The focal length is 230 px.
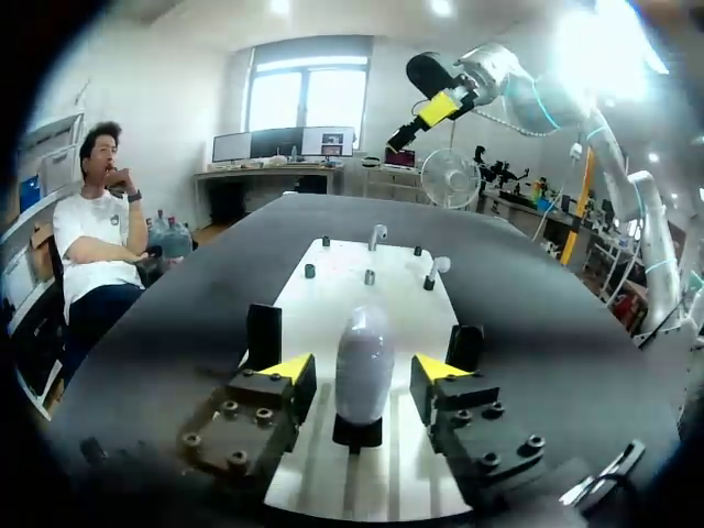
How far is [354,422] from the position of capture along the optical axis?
0.268 feet

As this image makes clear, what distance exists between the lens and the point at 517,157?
2.186m

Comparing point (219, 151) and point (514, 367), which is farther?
point (219, 151)

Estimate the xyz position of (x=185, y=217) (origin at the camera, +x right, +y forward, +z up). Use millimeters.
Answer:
(-2006, 2015, 590)

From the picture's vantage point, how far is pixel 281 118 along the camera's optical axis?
2358mm

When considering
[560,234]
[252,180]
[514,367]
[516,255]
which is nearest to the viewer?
[514,367]

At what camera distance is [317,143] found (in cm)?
214.3

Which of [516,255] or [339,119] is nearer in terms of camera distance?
[516,255]

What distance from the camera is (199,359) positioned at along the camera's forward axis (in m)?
0.128

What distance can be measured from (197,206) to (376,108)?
2411 mm

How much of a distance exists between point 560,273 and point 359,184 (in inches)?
94.53

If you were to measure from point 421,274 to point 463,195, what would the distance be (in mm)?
1037

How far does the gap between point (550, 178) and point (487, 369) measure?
340.9 centimetres

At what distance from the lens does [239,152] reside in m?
2.150

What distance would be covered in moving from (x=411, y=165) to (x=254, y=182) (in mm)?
1936

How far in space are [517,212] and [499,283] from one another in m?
1.364

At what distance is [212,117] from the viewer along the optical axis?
1.961 metres

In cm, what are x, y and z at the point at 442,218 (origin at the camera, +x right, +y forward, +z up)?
(19.2, 52.2, 12.2)

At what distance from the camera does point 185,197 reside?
76.50 inches

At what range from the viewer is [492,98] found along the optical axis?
258 millimetres

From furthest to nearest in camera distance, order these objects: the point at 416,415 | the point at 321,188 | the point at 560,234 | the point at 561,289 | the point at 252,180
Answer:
the point at 252,180, the point at 321,188, the point at 560,234, the point at 561,289, the point at 416,415

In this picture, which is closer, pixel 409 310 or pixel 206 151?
pixel 409 310

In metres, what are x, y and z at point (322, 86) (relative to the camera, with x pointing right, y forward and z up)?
(-0.485, 2.162, 2.248)
